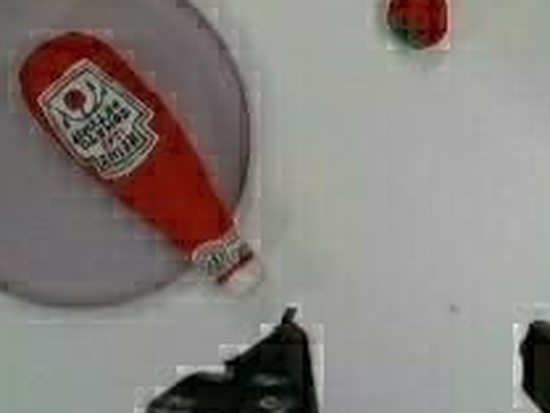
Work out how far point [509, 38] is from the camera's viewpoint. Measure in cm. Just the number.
58.1

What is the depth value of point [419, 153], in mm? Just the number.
577

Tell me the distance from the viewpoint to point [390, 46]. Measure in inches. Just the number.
22.6

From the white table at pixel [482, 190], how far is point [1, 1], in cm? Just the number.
36.1

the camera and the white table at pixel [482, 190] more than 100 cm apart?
no

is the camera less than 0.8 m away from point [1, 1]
yes

